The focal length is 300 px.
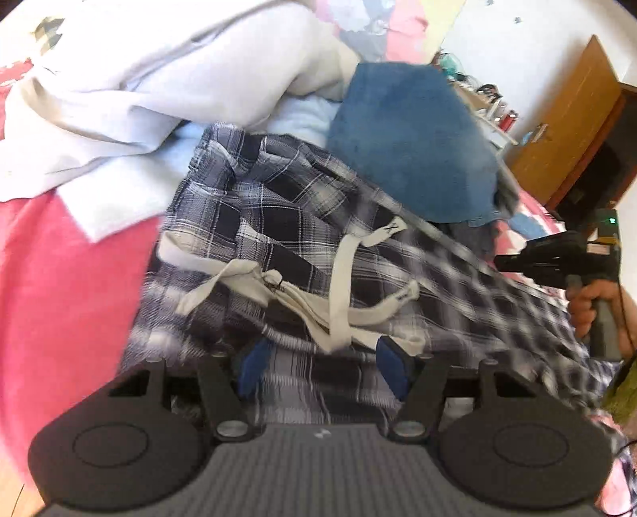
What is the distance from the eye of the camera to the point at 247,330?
15.2cm

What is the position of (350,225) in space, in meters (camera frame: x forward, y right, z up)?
(0.279, 0.030, 0.031)

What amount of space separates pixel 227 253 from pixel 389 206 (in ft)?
0.647

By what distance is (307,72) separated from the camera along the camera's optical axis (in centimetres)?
23.6

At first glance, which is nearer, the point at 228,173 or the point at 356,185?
the point at 228,173

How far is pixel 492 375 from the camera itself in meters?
0.077

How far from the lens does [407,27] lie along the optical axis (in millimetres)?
619

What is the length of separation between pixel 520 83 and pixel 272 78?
8.545ft

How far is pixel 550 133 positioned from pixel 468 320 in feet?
7.828

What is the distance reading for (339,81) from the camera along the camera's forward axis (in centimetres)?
27.2

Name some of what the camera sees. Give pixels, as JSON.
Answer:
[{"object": "bed", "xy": [59, 287]}]

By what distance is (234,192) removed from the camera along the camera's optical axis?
223mm

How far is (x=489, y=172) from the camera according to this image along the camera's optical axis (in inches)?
13.00

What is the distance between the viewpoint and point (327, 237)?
230 millimetres

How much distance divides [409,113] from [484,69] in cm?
239.2

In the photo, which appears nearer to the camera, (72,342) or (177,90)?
(72,342)

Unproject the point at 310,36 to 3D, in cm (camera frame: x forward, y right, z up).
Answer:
(23.9, -0.8, 22.3)

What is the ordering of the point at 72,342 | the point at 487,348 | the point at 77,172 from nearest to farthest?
the point at 72,342 → the point at 77,172 → the point at 487,348
